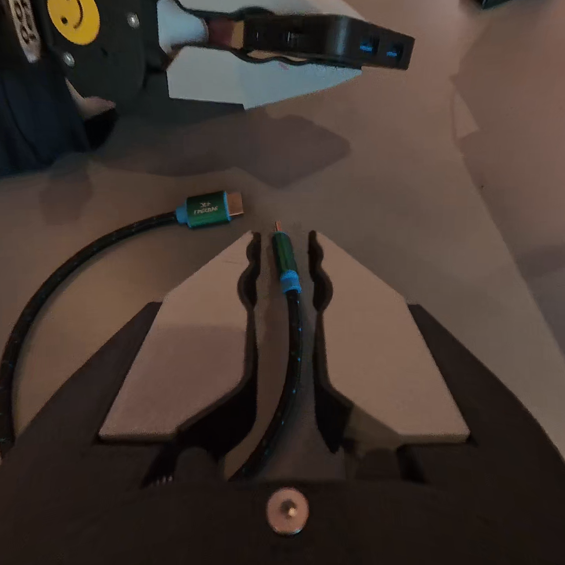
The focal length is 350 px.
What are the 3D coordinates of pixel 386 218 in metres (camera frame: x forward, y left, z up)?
(0.206, -0.062, 0.039)

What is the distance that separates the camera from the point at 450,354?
0.081 meters

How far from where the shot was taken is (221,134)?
259mm

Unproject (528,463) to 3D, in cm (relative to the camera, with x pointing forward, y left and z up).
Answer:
(6.0, -4.1, -3.0)

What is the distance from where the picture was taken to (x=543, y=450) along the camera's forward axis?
6.2 cm

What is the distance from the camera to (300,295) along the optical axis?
19.4 cm

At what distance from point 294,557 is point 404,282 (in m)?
0.159

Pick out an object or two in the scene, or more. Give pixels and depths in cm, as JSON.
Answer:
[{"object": "green metal-shelled HDMI plug", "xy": [283, 254], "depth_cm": 18.6}]

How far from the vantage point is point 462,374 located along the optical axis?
7.6 cm

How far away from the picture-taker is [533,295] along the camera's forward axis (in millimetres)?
175

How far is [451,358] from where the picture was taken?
80mm

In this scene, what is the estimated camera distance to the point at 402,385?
7.4 cm
